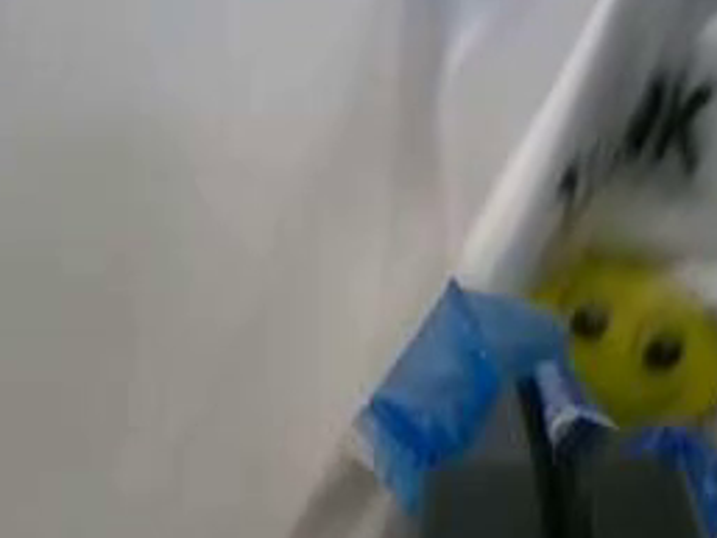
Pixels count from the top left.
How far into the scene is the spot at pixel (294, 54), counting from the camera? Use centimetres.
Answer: It's about 37.8 cm away.
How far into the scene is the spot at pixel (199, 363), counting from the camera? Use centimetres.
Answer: It's about 42.9 cm away.
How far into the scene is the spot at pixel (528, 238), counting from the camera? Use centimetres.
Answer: It's about 30.7 cm away.
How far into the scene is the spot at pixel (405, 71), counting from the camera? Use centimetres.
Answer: It's about 38.6 cm away.
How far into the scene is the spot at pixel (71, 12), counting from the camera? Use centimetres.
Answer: It's about 36.0 cm away.
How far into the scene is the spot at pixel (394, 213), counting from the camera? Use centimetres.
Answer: It's about 41.1 cm away.
